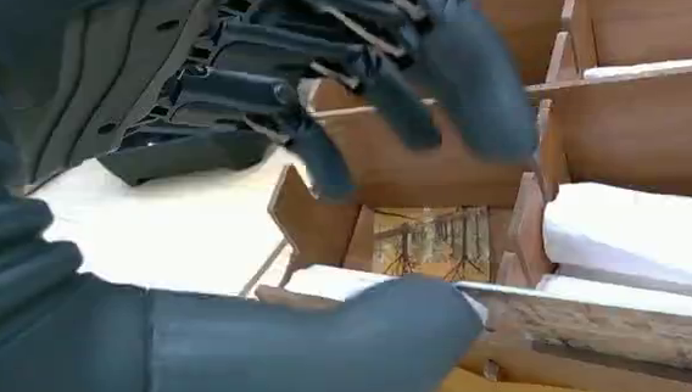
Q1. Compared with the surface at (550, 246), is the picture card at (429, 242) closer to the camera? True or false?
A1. false

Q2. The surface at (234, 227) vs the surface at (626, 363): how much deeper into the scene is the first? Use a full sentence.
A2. The distance from the camera to the surface at (234, 227) exceeds that to the surface at (626, 363) by 26 centimeters.

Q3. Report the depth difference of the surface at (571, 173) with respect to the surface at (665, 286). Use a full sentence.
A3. Compared with the surface at (665, 286), the surface at (571, 173) is farther from the lens by 3 centimeters.

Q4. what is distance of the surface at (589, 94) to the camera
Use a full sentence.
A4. The depth of the surface at (589, 94) is 15 centimeters.

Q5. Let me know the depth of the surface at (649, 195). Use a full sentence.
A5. The estimated depth of the surface at (649, 195) from the camera is 15 centimeters.

